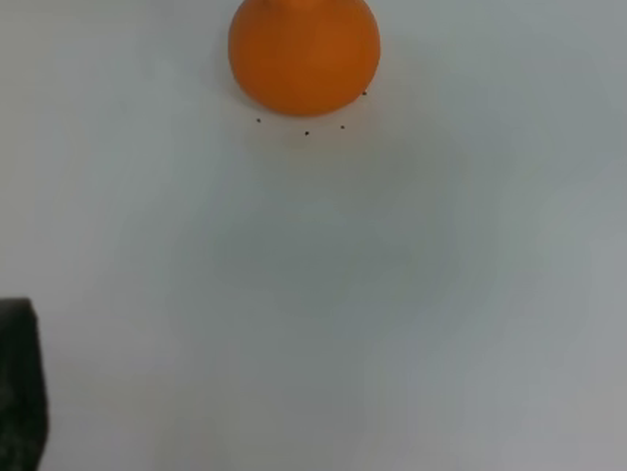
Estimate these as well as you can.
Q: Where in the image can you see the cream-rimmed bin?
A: There isn't a cream-rimmed bin in this view.
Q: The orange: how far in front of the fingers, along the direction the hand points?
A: 34.6 cm
